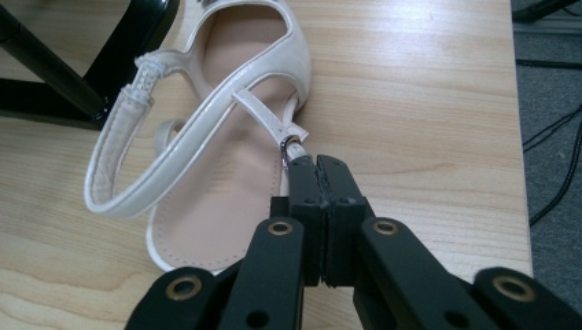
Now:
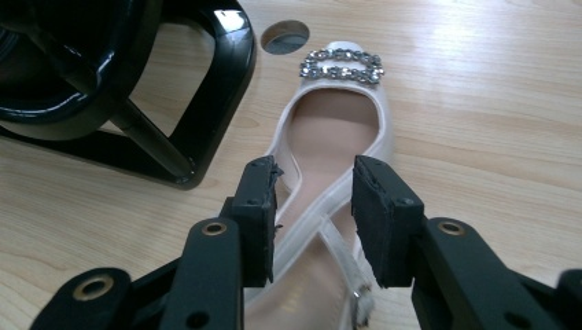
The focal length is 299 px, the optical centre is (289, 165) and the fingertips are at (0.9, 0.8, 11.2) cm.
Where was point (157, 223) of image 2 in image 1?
[70, 166]
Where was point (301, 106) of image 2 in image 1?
[213, 30]
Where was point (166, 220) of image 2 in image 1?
[80, 162]
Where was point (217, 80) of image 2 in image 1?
[133, 20]
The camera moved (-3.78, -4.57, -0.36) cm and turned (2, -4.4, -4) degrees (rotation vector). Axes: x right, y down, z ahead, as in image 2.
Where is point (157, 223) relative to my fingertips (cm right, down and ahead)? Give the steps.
Same point in image 1: (70, 166)
Lens distortion: small
Corrected for the turn = (70, 166) rotated by (-2, 4.4, 4) degrees = (104, 162)
Disparity in y = 162 - 223 = -61 px
Pixels from centre = 162 - 165 = -3 px
Depth = (focal length * move down - pixels from centre * move ahead) / disparity = (299 * (-4.57) - (-3) * (-0.36)) / (-61) = (-1366.43 - 1.08) / (-61) = -1367.51 / (-61) = 22.4 cm
Right of the camera = (x - centre x) * depth / focal length = (157 - 289) * 22.4 / 299 = -9.9 cm
Down from the camera = (y - centre y) * depth / focal length = (223 - 165) * 22.4 / 299 = 4.3 cm
Offset = (right, down, depth) - fingertips = (-9.9, 4.3, 22.4) - (0.9, 0.8, 11.2) = (-10.8, 3.5, 11.2) cm
Would closing now pinch that exact spot? no
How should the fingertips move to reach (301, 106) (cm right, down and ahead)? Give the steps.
Same point in image 1: (213, 30)
Lens distortion: small
Corrected for the turn = (213, 30) rotated by (-2, 4.4, 4) degrees = (247, 40)
Disparity in y = 40 - 106 = -66 px
Pixels from centre = 40 - 165 = -125 px
Depth = (focal length * move down - pixels from centre * move ahead) / disparity = (299 * (-4.57) - (-125) * (-0.36)) / (-66) = (-1366.43 - 45) / (-66) = -1411.43 / (-66) = 21.4 cm
Right of the camera = (x - centre x) * depth / focal length = (301 - 289) * 21.4 / 299 = 0.9 cm
Down from the camera = (y - centre y) * depth / focal length = (106 - 165) * 21.4 / 299 = -4.2 cm
Offset = (right, down, depth) - fingertips = (0.9, -4.2, 21.4) - (0.9, 0.8, 11.2) = (0.0, -5.0, 10.2) cm
Would closing now pinch that exact spot? no
